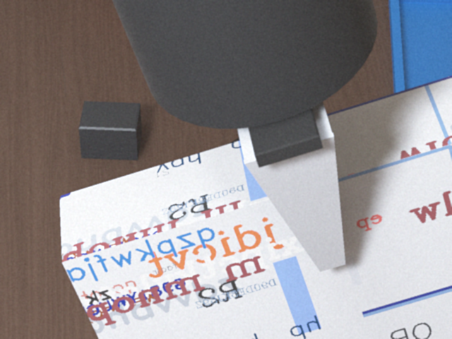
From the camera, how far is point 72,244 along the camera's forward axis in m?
0.54

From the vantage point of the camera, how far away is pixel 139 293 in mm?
545

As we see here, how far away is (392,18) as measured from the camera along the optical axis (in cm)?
104.3

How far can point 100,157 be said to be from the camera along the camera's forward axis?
953 millimetres

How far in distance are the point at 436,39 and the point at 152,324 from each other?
20.99 inches

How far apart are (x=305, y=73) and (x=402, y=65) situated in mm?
553

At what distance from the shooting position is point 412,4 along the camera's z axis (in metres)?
1.07

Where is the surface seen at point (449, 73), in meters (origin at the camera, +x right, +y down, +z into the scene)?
(0.149, -0.064, 1.011)

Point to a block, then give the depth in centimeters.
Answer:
(110, 131), 93.6 centimeters

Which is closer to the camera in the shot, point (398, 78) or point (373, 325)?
point (373, 325)

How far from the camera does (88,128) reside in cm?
93.6

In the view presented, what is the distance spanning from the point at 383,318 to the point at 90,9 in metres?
0.55

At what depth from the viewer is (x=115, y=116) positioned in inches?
37.14

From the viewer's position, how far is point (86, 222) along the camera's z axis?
0.55 metres

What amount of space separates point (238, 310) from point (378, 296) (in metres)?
0.05

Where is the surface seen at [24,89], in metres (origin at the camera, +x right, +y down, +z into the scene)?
(-0.134, -0.053, 1.004)
